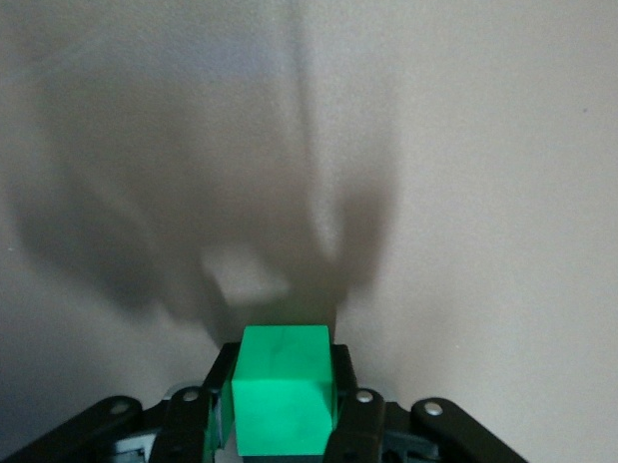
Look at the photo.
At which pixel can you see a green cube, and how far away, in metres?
285,390, 0.129 meters
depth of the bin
I can't find the bin in this picture.
